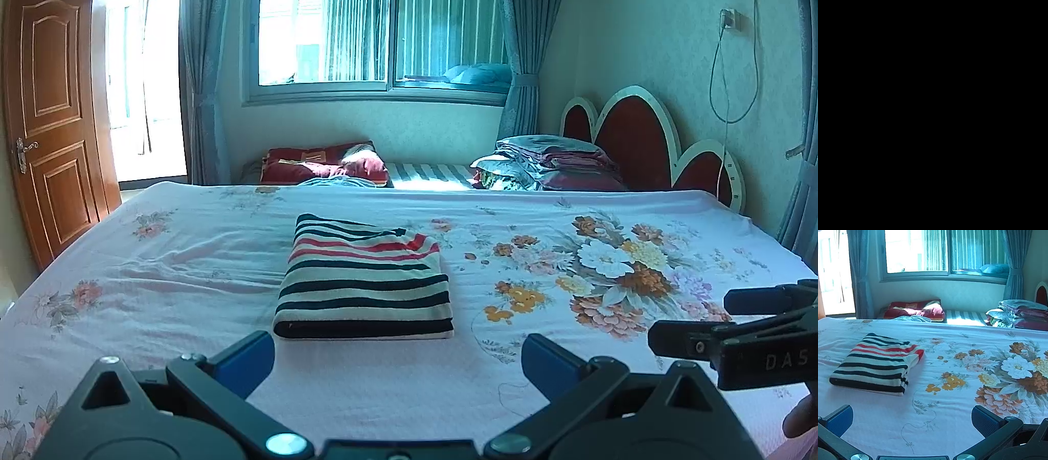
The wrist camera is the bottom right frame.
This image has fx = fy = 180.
Query: Distance of point column 850, row 314 from the lens, in metres? Round it.
Result: 3.2 m
Query: please estimate depth for point column 918, row 271
[metres] Round it.
Result: 2.2 m
Query: Work out how far point column 886, row 261 is from point column 850, row 314. [metres] Round it.
Result: 1.5 m
Query: What's the camera depth reading for point column 952, row 402, in metres? Round it.
Result: 0.4 m
Query: camera to point column 886, row 261 distance pls
[metres] Round it.
Result: 2.2 m
